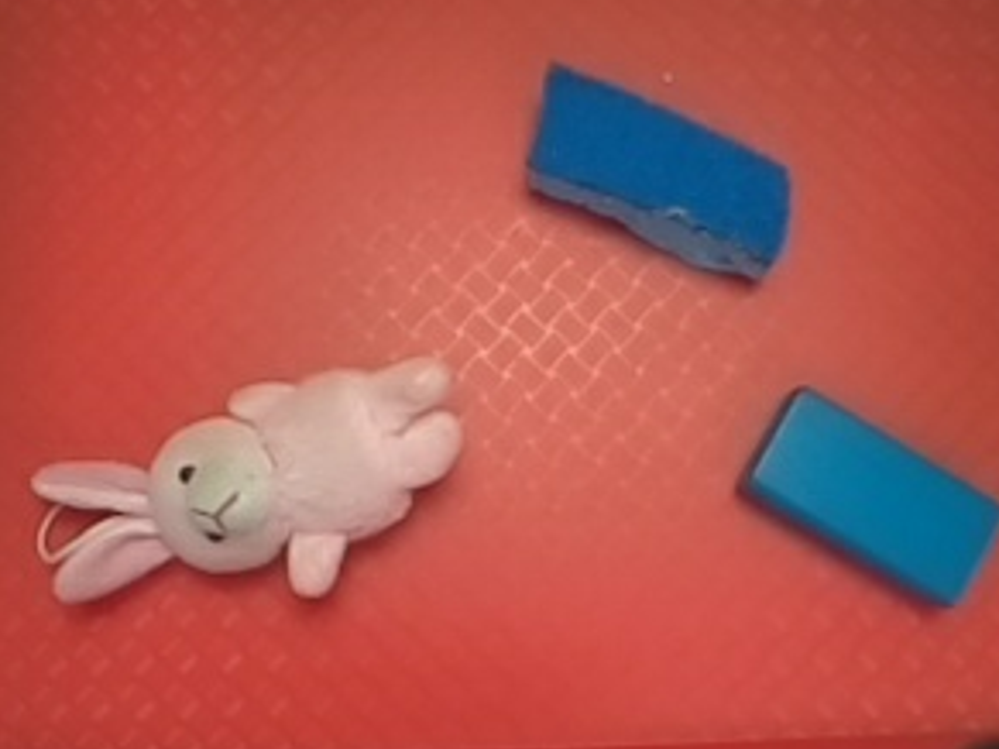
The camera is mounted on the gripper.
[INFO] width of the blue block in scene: 1.2 in
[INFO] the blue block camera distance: 11.5 in
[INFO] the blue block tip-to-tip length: 2.6 in
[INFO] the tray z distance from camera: 12.4 in
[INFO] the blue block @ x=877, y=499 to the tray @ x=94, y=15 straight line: 10.0 in
